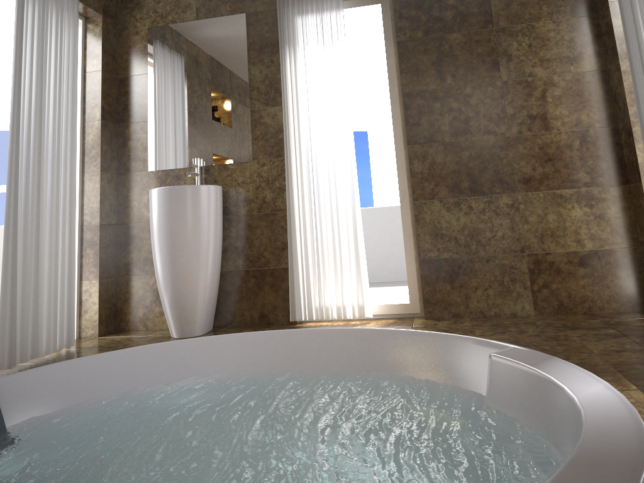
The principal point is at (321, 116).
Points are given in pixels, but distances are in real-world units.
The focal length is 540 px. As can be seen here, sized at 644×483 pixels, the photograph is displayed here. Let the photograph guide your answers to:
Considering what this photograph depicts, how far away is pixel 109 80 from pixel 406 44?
7.00 ft

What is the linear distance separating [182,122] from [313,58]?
104 centimetres

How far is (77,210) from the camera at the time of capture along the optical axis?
3649 millimetres

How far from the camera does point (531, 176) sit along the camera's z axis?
3329mm

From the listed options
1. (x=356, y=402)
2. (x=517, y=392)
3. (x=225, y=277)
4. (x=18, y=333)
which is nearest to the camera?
(x=517, y=392)

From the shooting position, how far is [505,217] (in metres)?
3.32

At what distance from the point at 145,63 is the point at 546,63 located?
2.78m

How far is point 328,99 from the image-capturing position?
3643mm

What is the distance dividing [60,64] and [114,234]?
4.07 ft

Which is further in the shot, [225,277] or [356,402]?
[225,277]

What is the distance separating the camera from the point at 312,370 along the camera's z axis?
6.57ft

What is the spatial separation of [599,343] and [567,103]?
1462mm

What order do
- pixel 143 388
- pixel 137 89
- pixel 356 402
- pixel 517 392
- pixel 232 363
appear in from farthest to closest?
pixel 137 89, pixel 232 363, pixel 143 388, pixel 356 402, pixel 517 392

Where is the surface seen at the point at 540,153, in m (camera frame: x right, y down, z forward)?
(1.34, 0.23, 3.34)

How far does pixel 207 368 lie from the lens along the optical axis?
2023 mm

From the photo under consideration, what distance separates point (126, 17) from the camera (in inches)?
162

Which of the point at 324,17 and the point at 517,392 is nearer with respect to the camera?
the point at 517,392

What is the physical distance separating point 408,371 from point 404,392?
0.17m

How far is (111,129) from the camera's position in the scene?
389 centimetres

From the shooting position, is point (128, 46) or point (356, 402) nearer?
point (356, 402)

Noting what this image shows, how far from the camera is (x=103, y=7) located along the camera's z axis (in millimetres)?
3955

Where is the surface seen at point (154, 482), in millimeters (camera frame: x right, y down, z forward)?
(-358, 783, 1162)

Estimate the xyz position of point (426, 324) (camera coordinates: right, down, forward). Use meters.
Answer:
(0.61, 1.21, 3.14)
